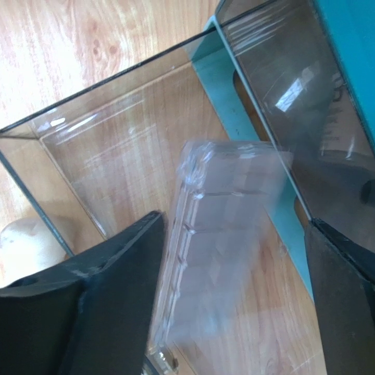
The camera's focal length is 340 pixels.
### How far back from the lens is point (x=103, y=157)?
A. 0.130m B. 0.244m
B

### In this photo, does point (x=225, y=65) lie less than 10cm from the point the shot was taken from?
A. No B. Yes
A

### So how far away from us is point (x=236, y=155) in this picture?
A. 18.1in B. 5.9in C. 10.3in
B

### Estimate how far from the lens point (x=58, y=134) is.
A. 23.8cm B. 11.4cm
A

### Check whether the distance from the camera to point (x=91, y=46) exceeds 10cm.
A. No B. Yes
B

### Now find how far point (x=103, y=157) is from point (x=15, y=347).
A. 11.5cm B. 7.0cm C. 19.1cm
C

